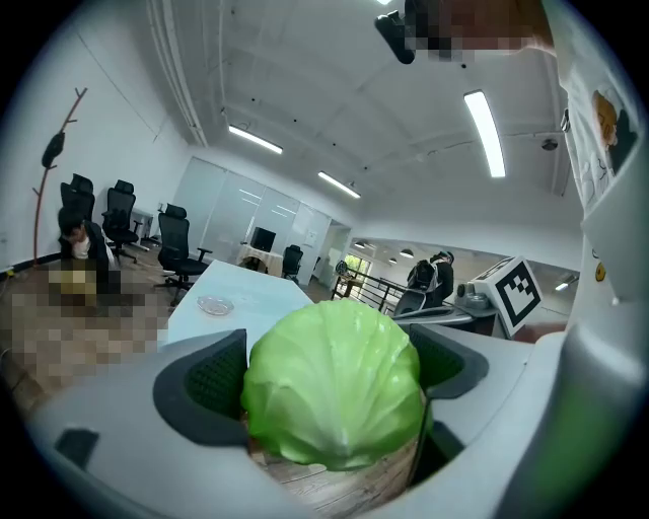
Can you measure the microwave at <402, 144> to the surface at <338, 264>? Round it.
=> I don't see any microwave in this image.
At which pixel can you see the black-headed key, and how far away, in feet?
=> I can't tell, because I don't see any black-headed key.
